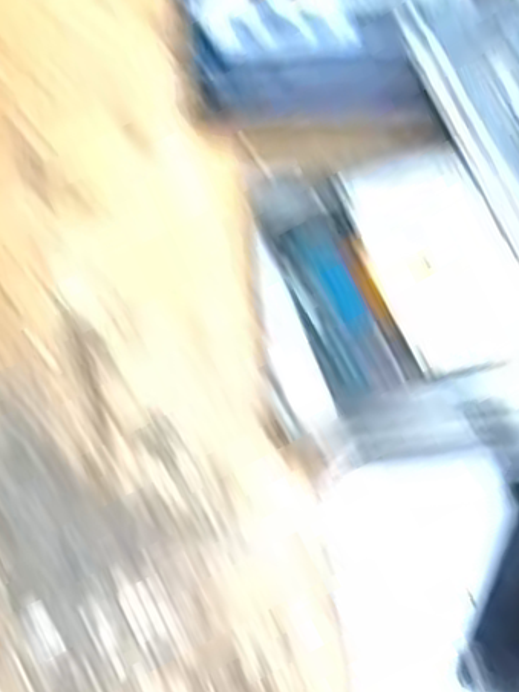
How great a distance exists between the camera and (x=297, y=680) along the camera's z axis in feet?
0.927

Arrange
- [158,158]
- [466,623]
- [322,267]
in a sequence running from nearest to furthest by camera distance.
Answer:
1. [466,623]
2. [322,267]
3. [158,158]

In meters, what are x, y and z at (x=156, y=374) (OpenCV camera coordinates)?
(-0.032, 0.009, 0.323)

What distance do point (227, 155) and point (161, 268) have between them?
0.047 meters

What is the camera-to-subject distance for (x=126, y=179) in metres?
0.357

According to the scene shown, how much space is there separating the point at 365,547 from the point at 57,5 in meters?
0.228

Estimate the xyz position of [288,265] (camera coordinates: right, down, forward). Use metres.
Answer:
(0.009, -0.025, 0.321)

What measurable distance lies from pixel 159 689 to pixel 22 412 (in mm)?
92

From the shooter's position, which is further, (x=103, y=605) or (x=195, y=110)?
(x=195, y=110)

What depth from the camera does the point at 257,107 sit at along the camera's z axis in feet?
1.174

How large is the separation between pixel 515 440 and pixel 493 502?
0.020m

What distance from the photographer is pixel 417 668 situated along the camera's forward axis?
0.283 m

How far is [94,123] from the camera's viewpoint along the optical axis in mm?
365

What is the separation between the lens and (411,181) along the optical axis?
1.095 feet

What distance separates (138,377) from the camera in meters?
0.324

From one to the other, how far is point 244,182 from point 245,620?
143 mm

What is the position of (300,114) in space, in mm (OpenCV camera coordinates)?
(14, -78, 353)

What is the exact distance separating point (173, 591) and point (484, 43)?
20.4 centimetres

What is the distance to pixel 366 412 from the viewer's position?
0.306m

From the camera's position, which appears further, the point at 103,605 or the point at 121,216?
the point at 121,216

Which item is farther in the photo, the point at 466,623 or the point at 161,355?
the point at 161,355

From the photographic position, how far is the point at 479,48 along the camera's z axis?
348 millimetres

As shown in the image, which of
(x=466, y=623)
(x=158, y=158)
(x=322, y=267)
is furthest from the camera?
(x=158, y=158)
